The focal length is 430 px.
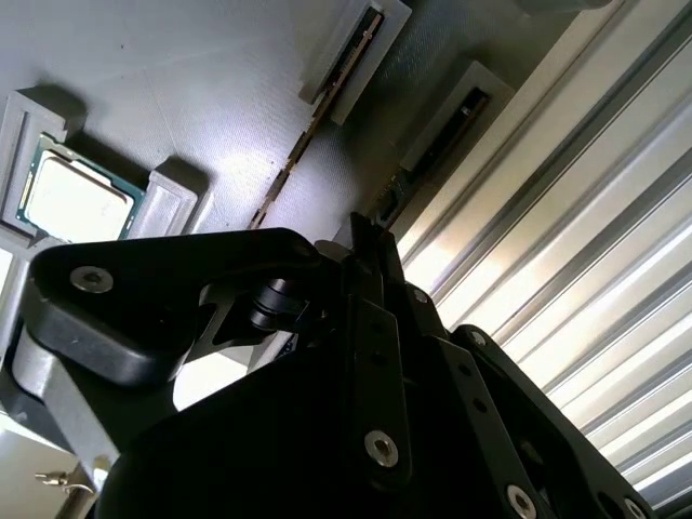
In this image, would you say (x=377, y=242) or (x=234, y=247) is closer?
(x=234, y=247)

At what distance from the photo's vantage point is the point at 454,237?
6.74 inches

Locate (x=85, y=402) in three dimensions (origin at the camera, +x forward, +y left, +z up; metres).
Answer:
(0.066, 0.040, -0.022)

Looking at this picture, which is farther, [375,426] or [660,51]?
[660,51]

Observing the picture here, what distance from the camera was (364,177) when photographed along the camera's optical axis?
0.506 feet

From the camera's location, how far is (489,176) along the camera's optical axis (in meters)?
0.159

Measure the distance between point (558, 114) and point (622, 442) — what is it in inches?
7.26

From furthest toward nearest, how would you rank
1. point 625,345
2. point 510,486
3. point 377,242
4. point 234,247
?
point 625,345 > point 377,242 > point 234,247 > point 510,486

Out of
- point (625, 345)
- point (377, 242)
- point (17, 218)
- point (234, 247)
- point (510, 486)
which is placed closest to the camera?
point (510, 486)

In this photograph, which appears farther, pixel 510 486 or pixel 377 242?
pixel 377 242

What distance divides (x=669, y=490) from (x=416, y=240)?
22.4 cm

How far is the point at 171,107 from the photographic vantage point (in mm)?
144

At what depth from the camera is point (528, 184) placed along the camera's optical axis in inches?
6.28

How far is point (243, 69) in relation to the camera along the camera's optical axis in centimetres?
13.8

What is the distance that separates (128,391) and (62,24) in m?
0.126

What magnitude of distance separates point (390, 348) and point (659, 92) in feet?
0.444

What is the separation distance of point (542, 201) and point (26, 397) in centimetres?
16.5

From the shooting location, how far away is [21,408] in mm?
78

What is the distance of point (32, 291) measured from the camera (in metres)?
0.069

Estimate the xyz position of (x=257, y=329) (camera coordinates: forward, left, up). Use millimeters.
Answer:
(114, 23, -19)

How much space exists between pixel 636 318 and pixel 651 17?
0.120 metres

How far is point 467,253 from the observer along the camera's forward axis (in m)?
0.175

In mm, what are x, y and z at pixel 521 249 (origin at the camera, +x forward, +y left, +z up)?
(173, -72, 4)
